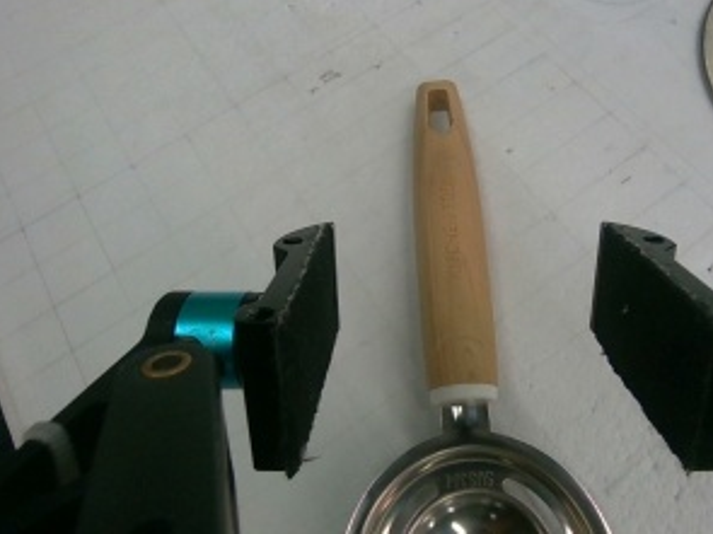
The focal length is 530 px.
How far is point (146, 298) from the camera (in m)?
0.187
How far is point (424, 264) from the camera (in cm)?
17.0
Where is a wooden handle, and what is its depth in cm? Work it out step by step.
Location: (458, 322)
Endpoints: (417, 245), (482, 239)
Size in the image = sqrt((482 - 417)**2 + (245 - 239)**2) = 65 px
Real size ~ 2.1 cm
Distance from the camera = focal length * real size / size in the image = 530 * 2.1 / 65 = 17.1 cm
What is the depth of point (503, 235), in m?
0.189
